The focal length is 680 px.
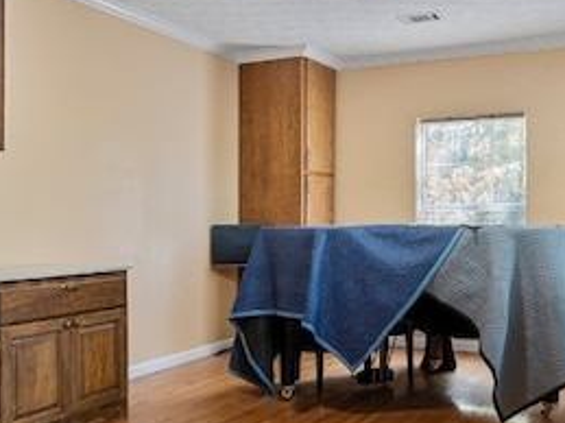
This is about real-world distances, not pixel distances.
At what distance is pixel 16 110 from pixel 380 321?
2275 millimetres

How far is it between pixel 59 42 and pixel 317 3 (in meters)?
1.63

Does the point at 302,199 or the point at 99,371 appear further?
the point at 302,199

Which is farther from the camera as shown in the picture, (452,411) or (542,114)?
(542,114)

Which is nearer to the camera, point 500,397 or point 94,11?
point 500,397

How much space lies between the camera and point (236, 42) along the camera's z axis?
17.8 feet

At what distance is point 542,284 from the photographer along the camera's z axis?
3.22 m

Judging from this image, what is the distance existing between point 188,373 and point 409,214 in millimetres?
2319

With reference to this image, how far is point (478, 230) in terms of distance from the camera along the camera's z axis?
3.30m

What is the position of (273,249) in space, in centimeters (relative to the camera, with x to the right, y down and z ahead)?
(-4, 21, 370)

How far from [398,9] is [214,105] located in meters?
1.68

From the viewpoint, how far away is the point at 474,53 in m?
5.53

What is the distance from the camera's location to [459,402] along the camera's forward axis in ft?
12.8

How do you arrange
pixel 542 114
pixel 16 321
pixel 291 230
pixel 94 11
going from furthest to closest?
pixel 542 114 > pixel 94 11 > pixel 291 230 > pixel 16 321

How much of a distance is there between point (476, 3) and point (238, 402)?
9.55ft

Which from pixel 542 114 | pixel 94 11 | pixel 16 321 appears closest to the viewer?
pixel 16 321

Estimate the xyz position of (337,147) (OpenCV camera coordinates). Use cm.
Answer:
(49, -57, 609)

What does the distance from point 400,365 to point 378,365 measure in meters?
0.42

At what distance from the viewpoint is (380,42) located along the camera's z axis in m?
5.43

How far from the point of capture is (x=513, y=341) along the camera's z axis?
3.25 meters

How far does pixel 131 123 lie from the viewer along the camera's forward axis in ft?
15.1

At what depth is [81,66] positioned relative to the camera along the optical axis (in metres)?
4.23

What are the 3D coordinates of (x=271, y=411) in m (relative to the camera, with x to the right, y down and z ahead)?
(-0.06, 1.10, 3.75)
